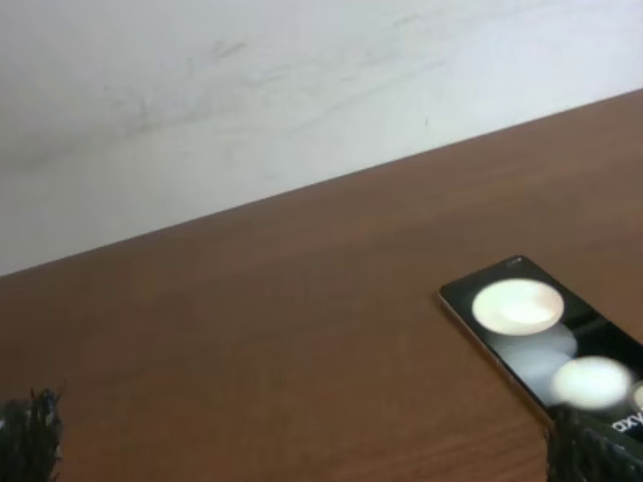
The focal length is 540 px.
To be in line with the phone, the fingertips should slide 14.8 centimeters right.
Along where the gripper points, the separation between its tips and the phone is 16.8 centimeters.
